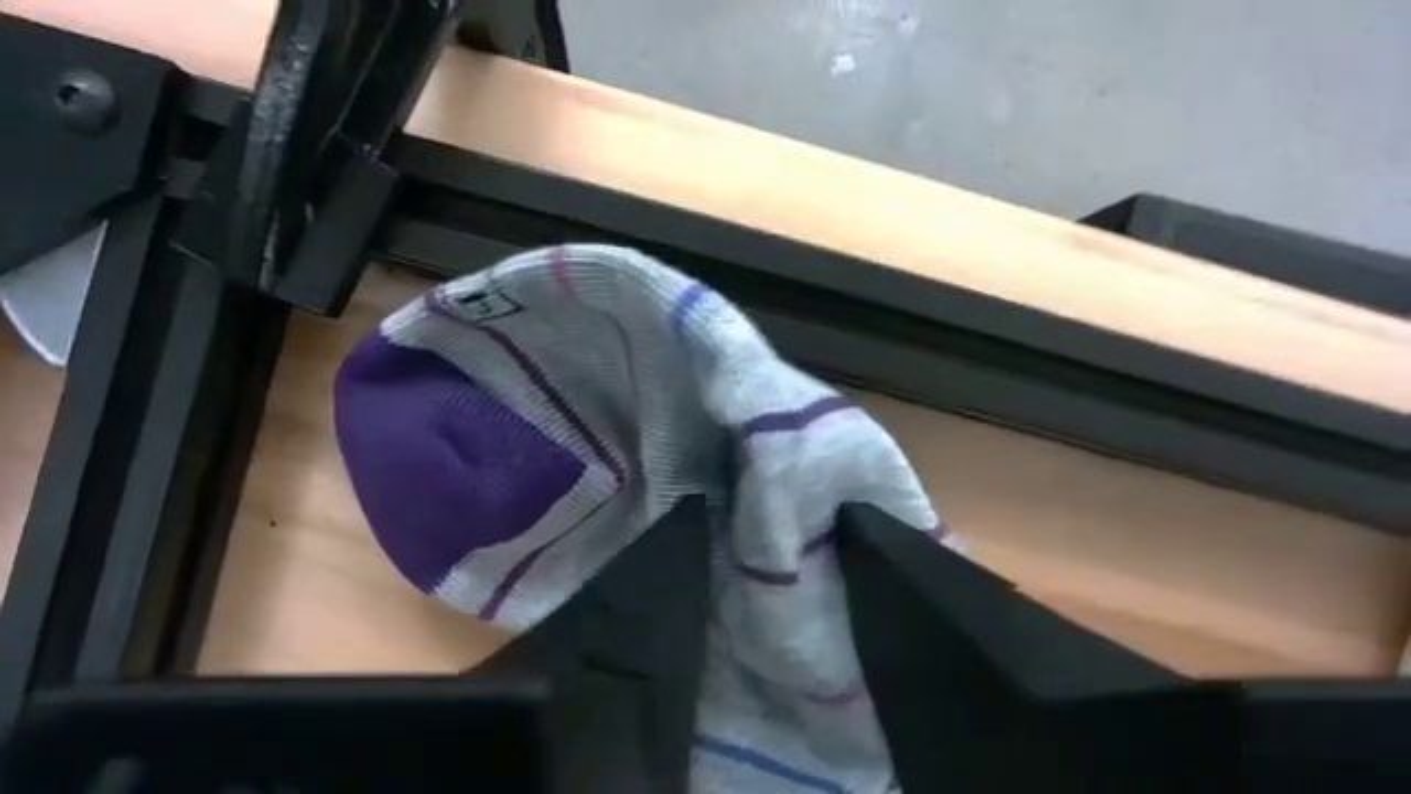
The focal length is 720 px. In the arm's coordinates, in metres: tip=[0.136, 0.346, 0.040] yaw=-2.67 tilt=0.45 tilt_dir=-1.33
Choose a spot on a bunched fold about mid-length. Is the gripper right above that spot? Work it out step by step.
Bunched fold about mid-length: pixel (777, 594)
Going straight down, the gripper lands at: (777, 527)
Gap right in the image ≈ -0.001 m
Gap up in the image ≈ -0.009 m
Image right, in the arm's axes = (cos(yaw), sin(yaw)) = (cos(-2.67), sin(-2.67)) = (-0.891, -0.454)
Image up, in the arm's axes = (-sin(yaw), cos(yaw)) = (0.454, -0.891)
Move = gap right * image right + gap up * image up = -0.001 * (-0.891, -0.454) + (-0.009) * (0.454, -0.891) = (-0.003, 0.008) m
Goal = tip + move = (0.136, 0.346) + (-0.003, 0.008) = (0.133, 0.354) m
Length of the move = sqrt((-0.003)^2 + 0.008^2) = 0.009 m
Lined up (within 0.02 m)? 0.009 < 0.02, so yes
